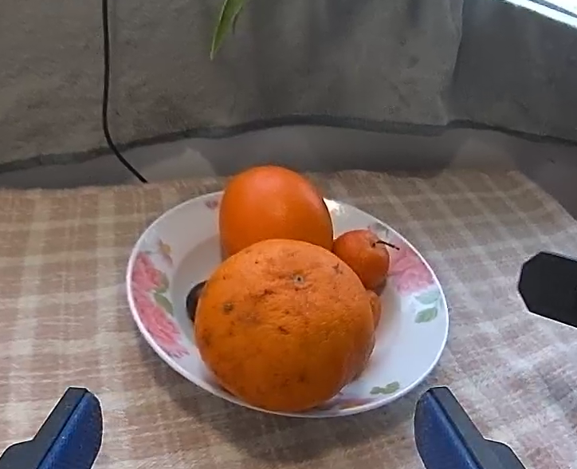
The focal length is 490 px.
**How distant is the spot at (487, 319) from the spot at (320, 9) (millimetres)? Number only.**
271

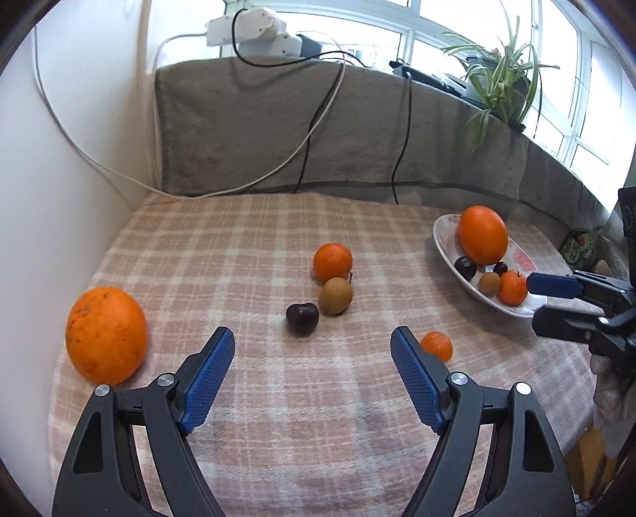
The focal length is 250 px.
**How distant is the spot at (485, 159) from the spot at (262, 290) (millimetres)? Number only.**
428

